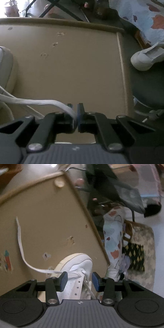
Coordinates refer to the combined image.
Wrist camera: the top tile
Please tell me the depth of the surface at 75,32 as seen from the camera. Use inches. 11.7 inches
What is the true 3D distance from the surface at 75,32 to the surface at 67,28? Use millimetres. 25 millimetres
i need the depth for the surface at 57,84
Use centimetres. 21.7 centimetres
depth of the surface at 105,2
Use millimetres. 1077 millimetres
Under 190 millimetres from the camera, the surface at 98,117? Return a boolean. true
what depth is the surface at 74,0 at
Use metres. 1.243 metres
